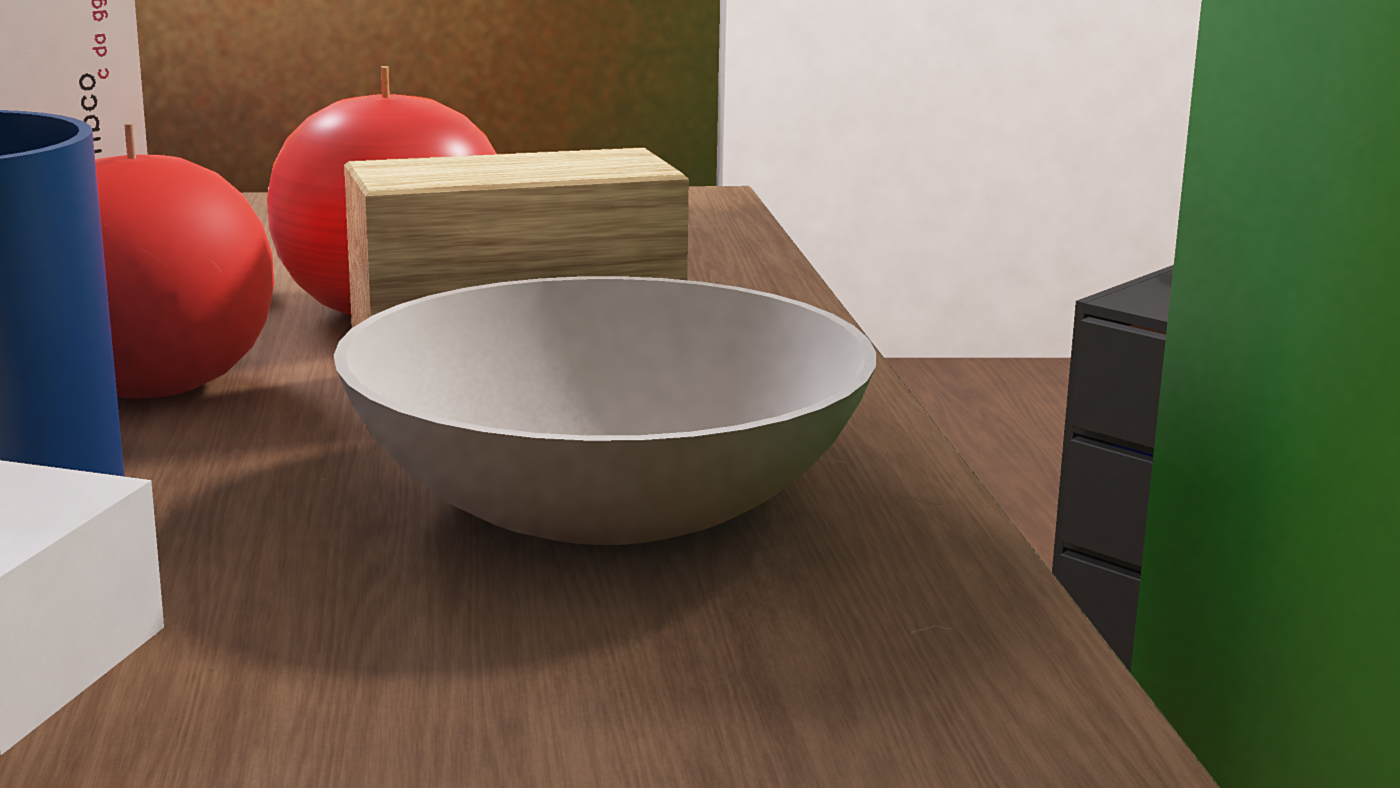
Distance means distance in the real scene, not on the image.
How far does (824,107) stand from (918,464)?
2556mm

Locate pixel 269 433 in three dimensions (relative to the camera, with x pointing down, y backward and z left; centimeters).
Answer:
(1.1, -51.8, 12.3)

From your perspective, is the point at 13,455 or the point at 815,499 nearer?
the point at 13,455

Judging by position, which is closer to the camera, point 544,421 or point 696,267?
point 544,421

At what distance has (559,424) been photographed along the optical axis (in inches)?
20.04

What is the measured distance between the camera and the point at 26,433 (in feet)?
1.411

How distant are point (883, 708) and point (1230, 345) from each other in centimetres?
51.7

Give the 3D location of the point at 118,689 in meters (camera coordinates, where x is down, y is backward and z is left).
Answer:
(0.061, -0.373, 0.120)

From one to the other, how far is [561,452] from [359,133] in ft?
0.739

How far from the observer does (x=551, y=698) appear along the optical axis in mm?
373

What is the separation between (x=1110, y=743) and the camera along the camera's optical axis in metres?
0.359

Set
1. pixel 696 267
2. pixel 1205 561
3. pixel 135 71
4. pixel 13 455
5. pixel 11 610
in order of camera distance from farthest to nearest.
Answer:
pixel 1205 561 > pixel 696 267 > pixel 135 71 > pixel 13 455 > pixel 11 610

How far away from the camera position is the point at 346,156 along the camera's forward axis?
58.4 centimetres

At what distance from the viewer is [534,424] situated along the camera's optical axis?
19.94 inches

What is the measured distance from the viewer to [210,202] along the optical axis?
523 millimetres

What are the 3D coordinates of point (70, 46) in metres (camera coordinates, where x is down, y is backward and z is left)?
(-0.110, -0.575, 0.200)

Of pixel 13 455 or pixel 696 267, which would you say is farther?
pixel 696 267

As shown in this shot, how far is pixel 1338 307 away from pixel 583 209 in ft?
1.176

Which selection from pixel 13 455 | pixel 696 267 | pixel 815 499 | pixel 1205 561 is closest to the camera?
pixel 13 455

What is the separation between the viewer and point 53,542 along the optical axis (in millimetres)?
357

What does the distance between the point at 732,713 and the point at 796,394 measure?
0.463 ft

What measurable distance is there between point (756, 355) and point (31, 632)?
22.2cm

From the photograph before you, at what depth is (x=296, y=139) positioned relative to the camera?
0.600 m
